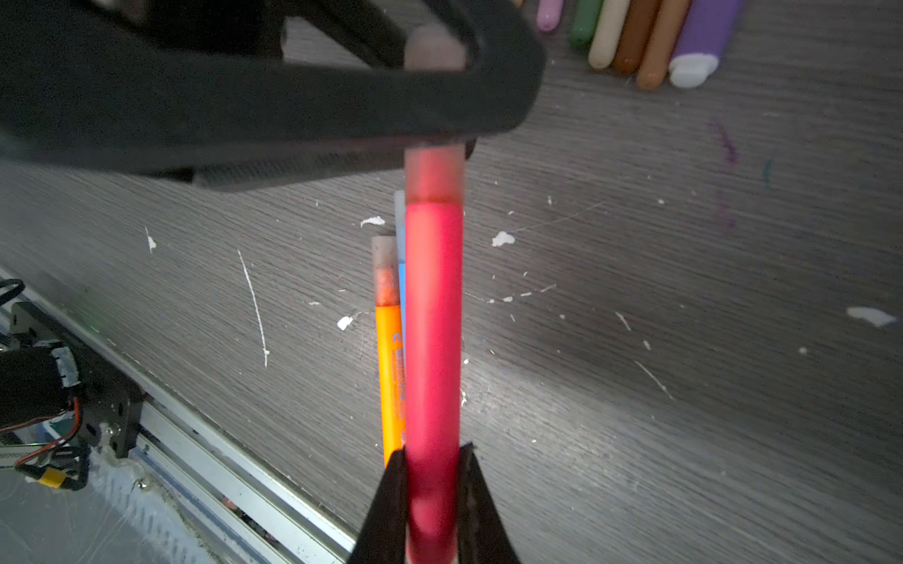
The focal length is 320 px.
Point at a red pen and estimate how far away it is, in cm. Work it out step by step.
Location: (434, 317)
Edge pixels: (405, 354), (460, 354)
Apparent size = 460 - 405 = 55 px
Real size ≈ 1.4 cm
Distance from the camera = focal length · real size / apparent size = 320 · 1.4 / 55 = 8.1 cm
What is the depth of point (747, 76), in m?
0.123
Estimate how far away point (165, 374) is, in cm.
25.9
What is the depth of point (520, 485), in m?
0.163
